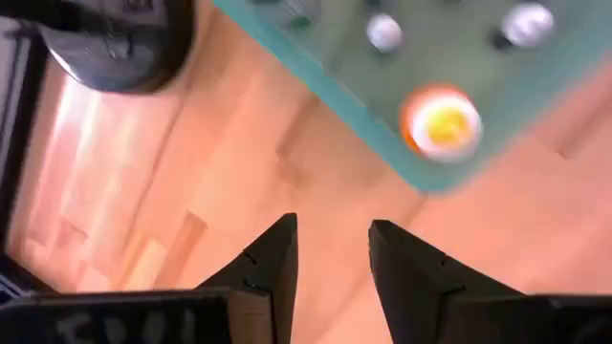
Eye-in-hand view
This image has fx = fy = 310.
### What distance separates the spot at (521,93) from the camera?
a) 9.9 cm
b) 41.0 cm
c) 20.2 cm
c

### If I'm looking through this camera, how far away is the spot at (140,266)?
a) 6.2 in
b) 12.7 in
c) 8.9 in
b

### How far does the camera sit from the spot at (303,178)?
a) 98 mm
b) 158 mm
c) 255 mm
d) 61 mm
c

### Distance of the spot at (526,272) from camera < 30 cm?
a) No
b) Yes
b

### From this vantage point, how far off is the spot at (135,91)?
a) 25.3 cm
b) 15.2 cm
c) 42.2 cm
a

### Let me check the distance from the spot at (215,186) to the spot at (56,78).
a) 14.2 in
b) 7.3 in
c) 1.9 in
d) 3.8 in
b

